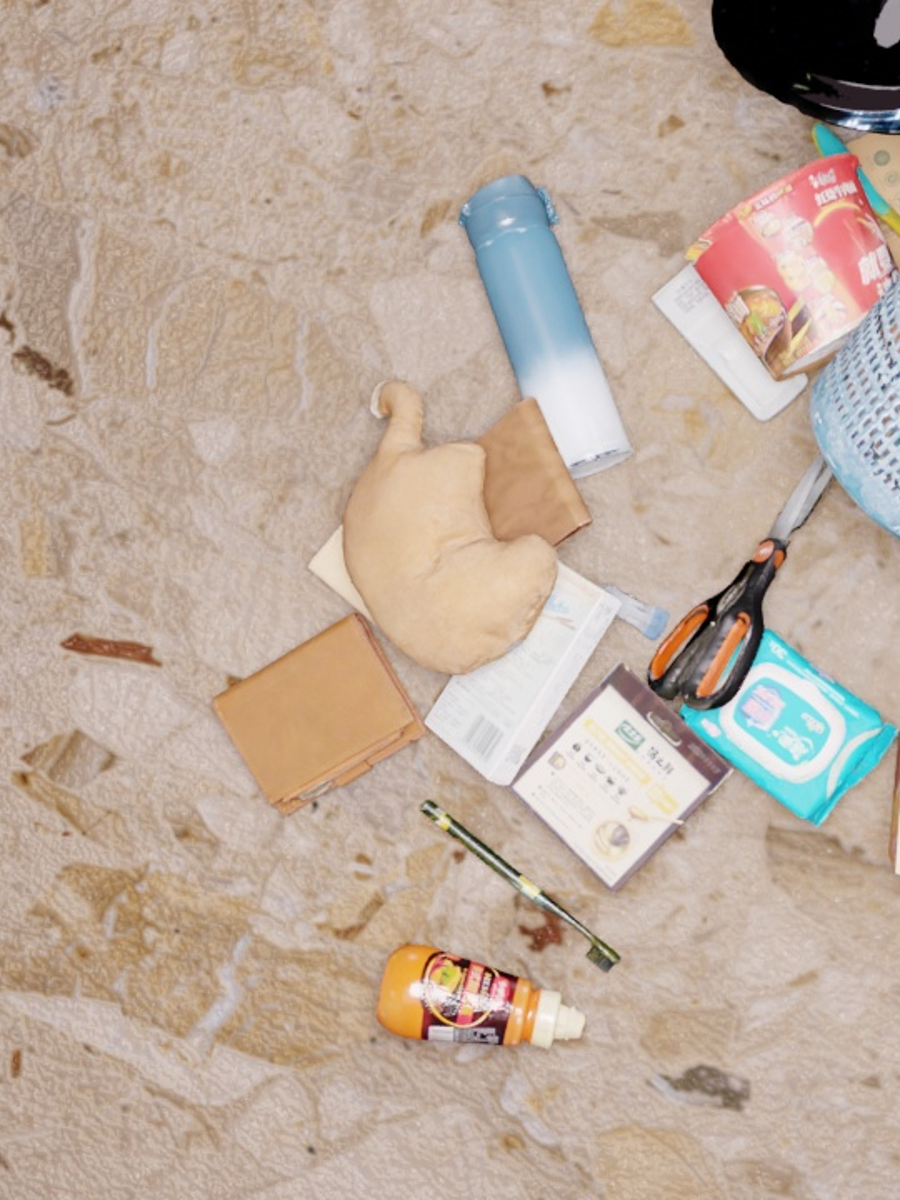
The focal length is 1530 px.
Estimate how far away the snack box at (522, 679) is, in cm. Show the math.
Edge pixels: (585, 578), (464, 760)
Physical span parallel to the image plane ≈ 15.8 cm
Apparent span = √((585 - 464)² + (760 - 578)²) = 219 px
Depth = focal length · physical span / apparent span = 1530 · 15.8 / 219 = 110.4 cm
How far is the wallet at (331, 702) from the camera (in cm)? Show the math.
Edge pixels: (243, 763), (395, 670)
Physical span parallel to the image plane ≈ 13.2 cm
Apparent span = √((395 - 243)² + (763 - 670)²) = 178 px
Depth = focal length · physical span / apparent span = 1530 · 13.2 / 178 = 113.5 cm
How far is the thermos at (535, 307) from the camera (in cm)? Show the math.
Edge pixels: (494, 180), (596, 472)
Physical span parallel to the image plane ≈ 22.4 cm
Apparent span = √((596 - 494)² + (472 - 180)²) = 309 px
Depth = focal length · physical span / apparent span = 1530 · 22.4 / 309 = 110.9 cm
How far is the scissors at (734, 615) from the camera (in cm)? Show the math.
Edge pixels: (831, 475), (651, 688)
Physical span parallel to the image plane ≈ 20.0 cm
Apparent span = √((831 - 651)² + (688 - 475)²) = 279 px
Depth = focal length · physical span / apparent span = 1530 · 20.0 / 279 = 109.7 cm
